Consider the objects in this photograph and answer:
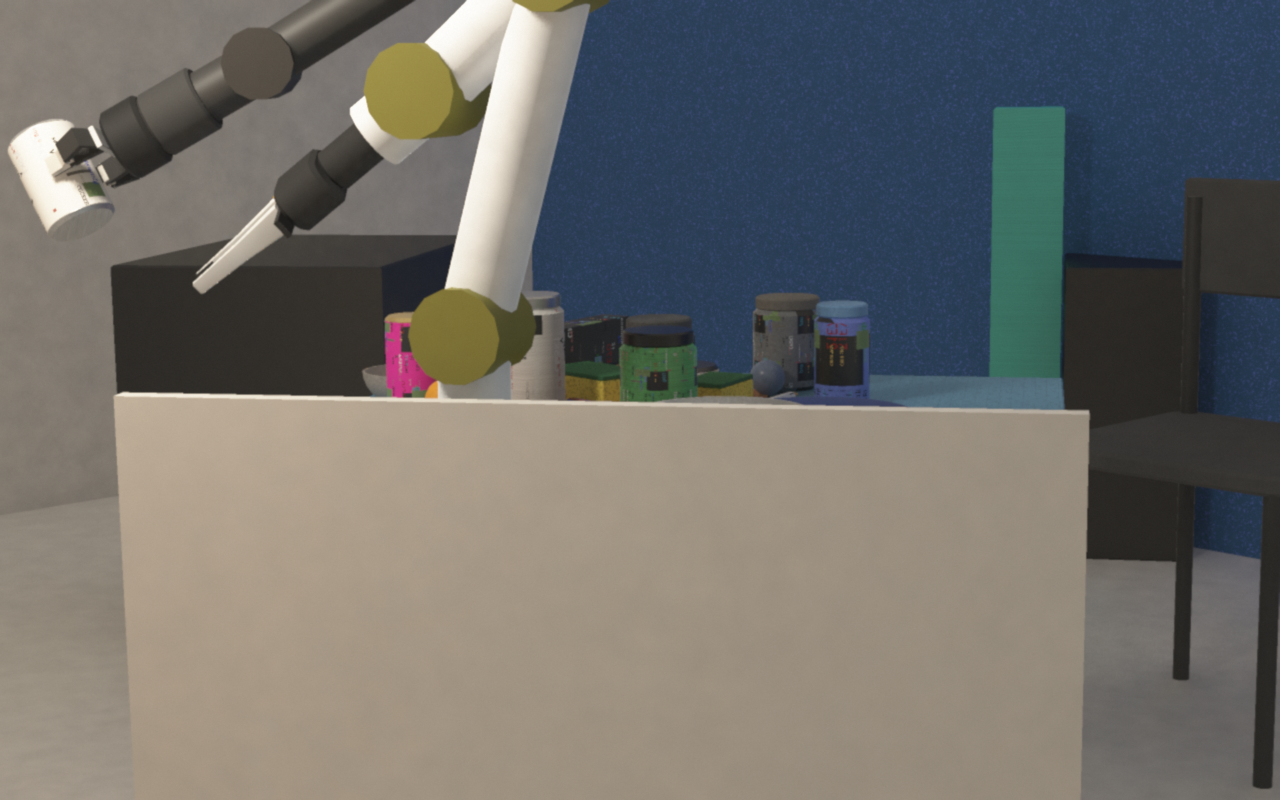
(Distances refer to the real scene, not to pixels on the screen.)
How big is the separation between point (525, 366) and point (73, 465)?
3.005 meters

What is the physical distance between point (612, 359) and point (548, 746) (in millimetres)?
862

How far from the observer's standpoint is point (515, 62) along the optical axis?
1.908 meters

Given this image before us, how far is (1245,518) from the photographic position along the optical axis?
4420 mm

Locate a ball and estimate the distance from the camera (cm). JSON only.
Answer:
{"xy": [767, 377], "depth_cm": 253.0}

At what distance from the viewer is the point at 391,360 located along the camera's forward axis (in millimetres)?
2388

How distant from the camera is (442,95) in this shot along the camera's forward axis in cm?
195.4

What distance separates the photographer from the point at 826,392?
97.64 inches

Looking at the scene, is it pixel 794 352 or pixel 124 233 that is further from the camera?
pixel 124 233

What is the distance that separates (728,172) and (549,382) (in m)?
3.092

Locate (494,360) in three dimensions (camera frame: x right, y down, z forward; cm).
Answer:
(-13.5, -3.7, 194.3)

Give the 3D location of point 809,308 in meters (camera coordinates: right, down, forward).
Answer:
(0.208, -0.112, 2.567)

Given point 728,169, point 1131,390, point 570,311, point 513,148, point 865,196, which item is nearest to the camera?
point 513,148

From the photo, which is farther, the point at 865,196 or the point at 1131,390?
the point at 865,196

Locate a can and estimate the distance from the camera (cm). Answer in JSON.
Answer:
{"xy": [65, 193], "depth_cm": 215.3}

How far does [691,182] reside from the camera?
18.107 ft

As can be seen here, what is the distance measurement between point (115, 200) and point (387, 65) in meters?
3.315

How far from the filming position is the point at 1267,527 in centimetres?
297.2

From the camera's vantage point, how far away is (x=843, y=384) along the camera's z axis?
2.471 meters
